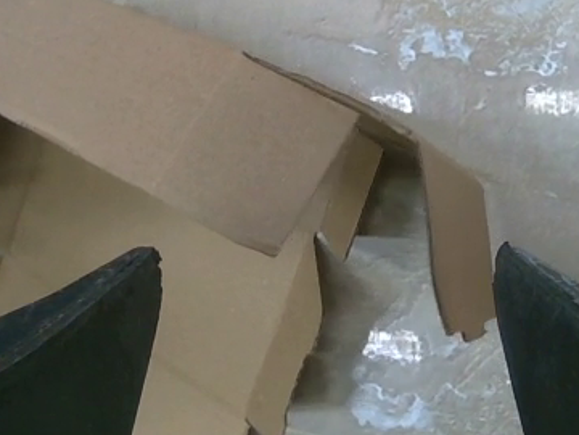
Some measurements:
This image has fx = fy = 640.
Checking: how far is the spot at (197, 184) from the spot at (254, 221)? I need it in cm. 2.1 cm.
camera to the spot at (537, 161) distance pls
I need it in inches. 8.9 in.
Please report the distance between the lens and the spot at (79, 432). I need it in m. 0.106 m.
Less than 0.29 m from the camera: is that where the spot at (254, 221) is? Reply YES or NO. YES.
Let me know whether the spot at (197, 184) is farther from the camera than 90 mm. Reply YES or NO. YES.
